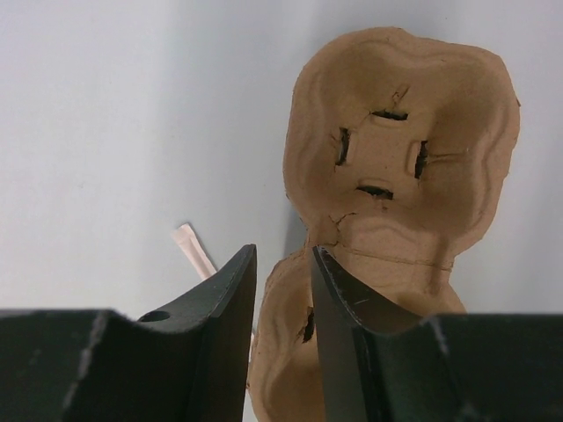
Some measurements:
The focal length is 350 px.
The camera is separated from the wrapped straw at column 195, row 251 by 24.6 cm.
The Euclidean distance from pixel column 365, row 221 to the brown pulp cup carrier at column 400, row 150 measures 4.9 cm.
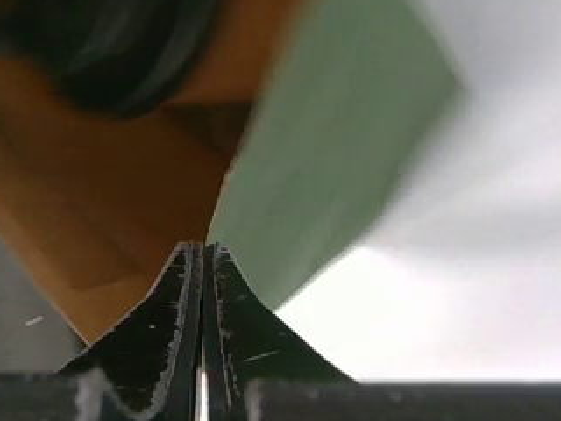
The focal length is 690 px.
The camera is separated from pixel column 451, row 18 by 39.2 cm.
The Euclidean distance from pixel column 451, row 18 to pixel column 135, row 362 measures 35.2 cm.
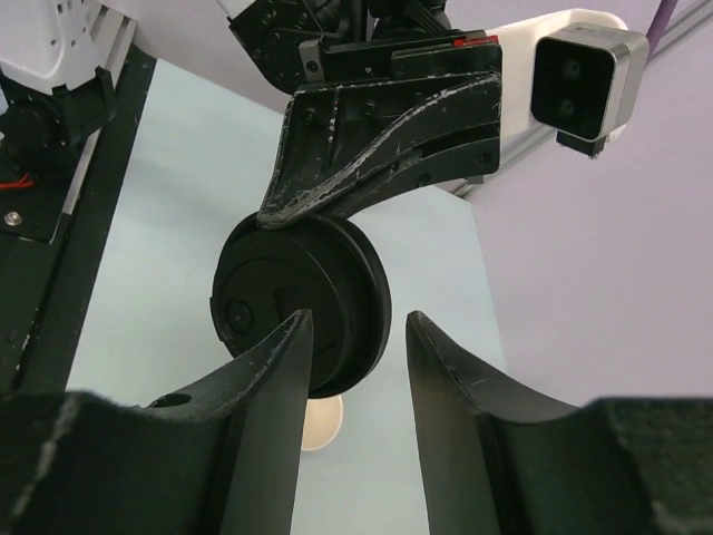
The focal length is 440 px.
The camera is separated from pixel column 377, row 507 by 54.3 cm.
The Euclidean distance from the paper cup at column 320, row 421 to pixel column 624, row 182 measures 63.8 cm.
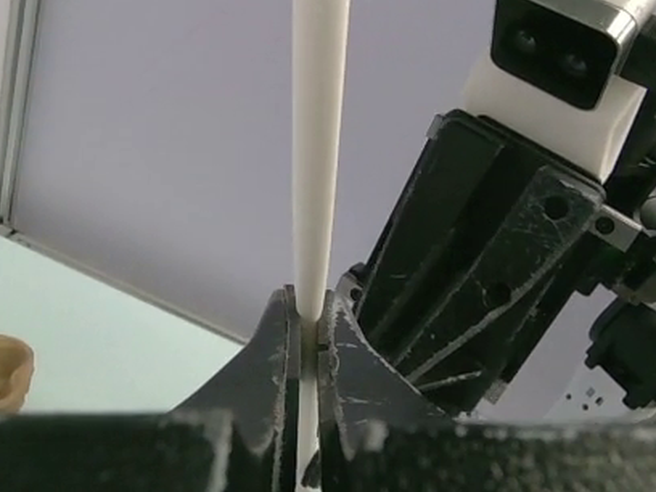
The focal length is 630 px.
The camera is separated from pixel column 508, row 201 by 22.1 cm.
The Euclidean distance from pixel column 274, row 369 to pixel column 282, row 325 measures 2.1 cm.
